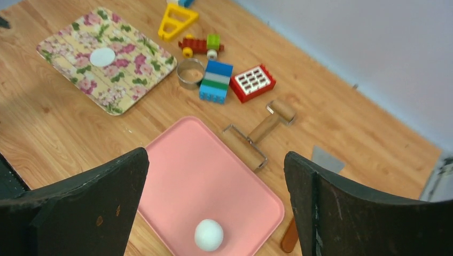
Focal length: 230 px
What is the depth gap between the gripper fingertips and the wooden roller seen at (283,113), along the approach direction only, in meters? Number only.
0.294
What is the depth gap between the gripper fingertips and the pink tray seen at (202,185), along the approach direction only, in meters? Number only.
0.131
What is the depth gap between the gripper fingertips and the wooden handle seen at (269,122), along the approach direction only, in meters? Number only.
0.268
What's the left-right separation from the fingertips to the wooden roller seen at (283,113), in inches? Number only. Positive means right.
+5.8
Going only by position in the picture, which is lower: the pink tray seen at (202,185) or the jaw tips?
the pink tray seen at (202,185)
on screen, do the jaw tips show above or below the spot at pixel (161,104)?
below
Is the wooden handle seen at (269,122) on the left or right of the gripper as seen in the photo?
right
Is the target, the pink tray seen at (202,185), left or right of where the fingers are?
left
